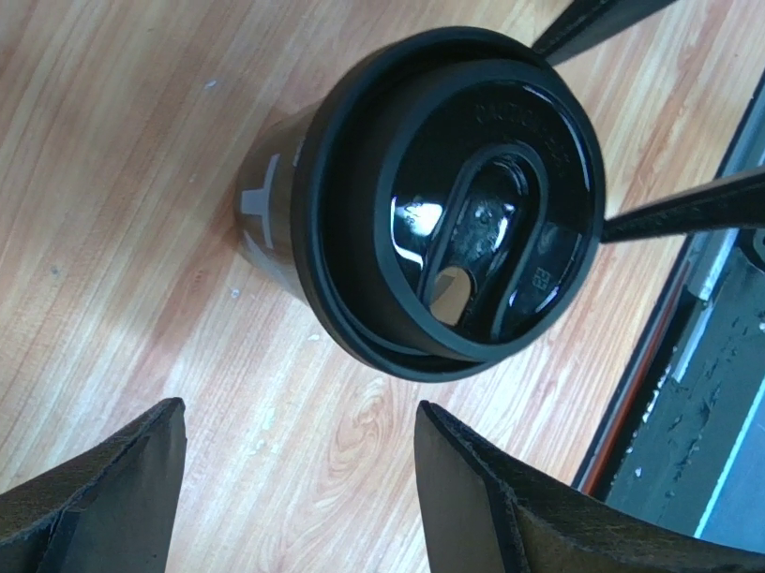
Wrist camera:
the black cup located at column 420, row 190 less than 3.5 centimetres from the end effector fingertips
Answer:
nope
